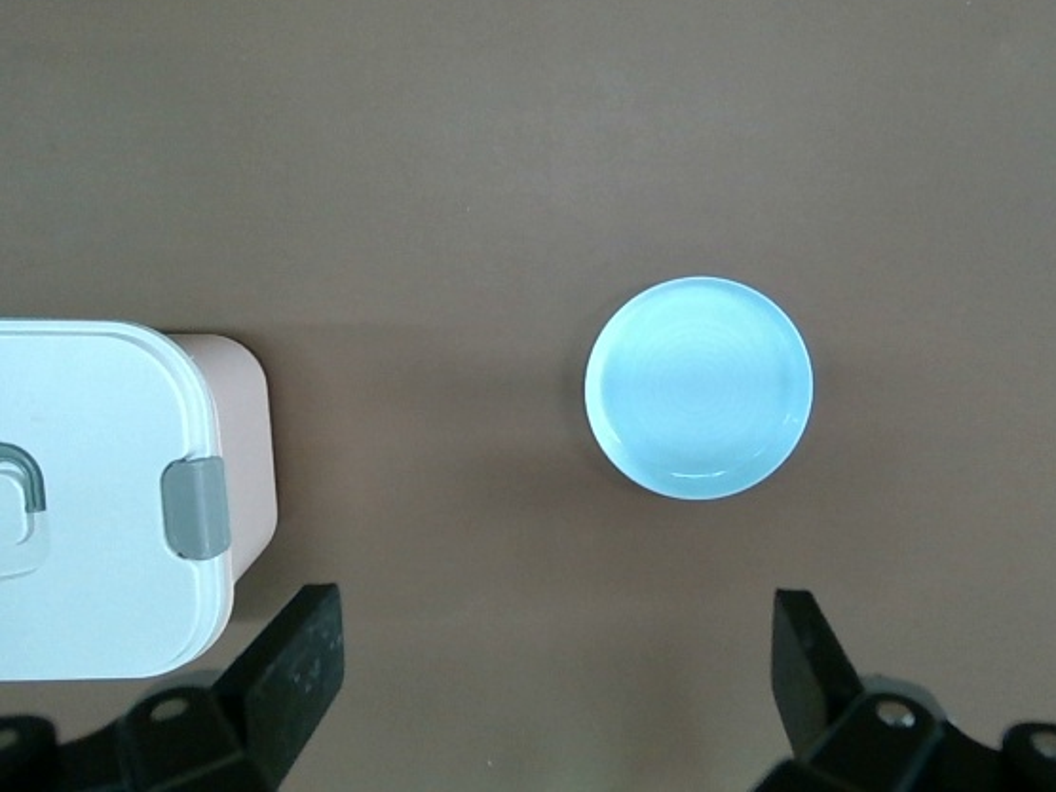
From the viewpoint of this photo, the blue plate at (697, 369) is 24 in away.
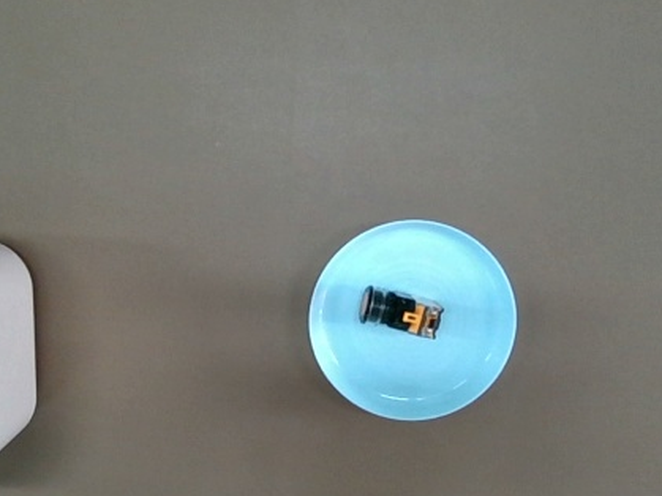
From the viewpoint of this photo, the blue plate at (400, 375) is 22 in away.
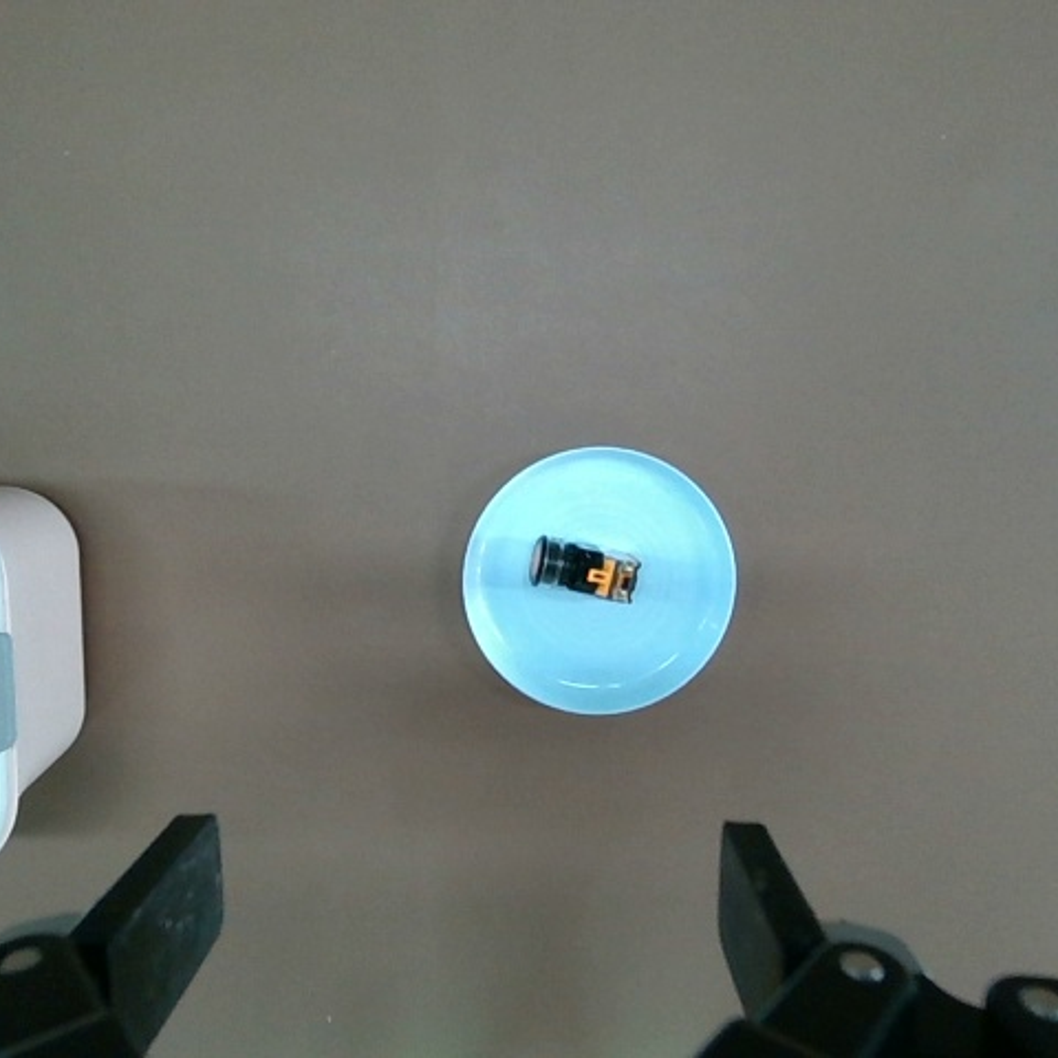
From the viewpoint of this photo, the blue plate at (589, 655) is 23 in away.
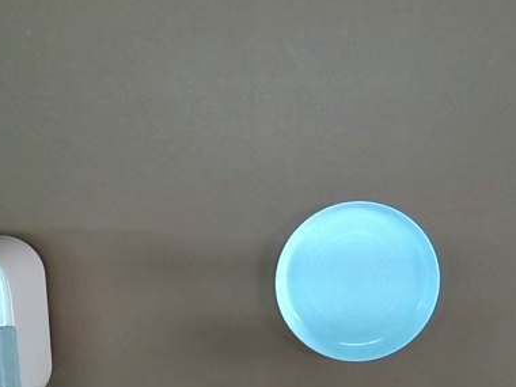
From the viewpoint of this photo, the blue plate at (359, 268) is 24 in away.
